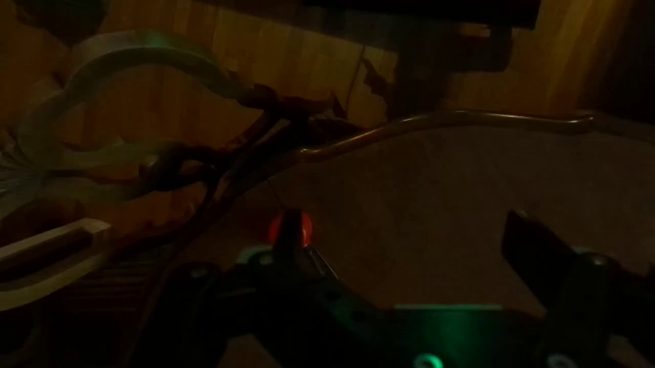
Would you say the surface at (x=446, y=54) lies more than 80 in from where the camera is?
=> No
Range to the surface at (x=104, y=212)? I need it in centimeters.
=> Around 152.3 cm.
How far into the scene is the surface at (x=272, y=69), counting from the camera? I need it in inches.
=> The depth is 49.0 in.
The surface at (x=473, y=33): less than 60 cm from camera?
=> No
